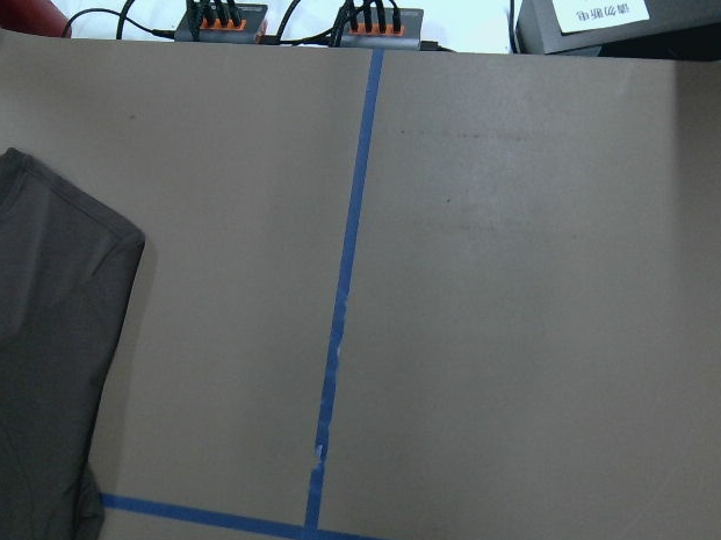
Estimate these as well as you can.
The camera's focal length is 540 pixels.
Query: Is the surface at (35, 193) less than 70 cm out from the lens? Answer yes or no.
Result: Yes
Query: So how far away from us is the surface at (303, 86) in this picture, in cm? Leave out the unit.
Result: 47.3
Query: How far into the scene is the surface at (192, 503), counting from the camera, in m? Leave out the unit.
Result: 0.403
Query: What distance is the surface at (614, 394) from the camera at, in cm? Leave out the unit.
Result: 38.6
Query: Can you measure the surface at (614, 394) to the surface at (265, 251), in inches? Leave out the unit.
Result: 11.3
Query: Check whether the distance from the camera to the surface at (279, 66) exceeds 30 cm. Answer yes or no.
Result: Yes
